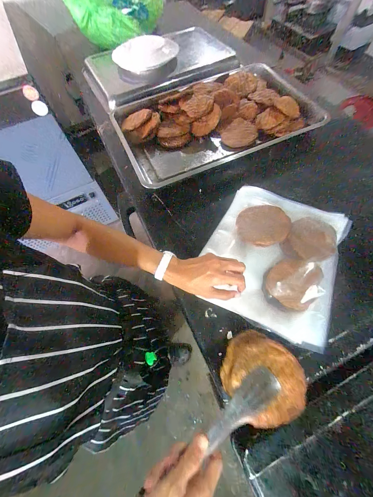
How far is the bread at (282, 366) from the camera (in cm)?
28.6
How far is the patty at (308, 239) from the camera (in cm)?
43.1
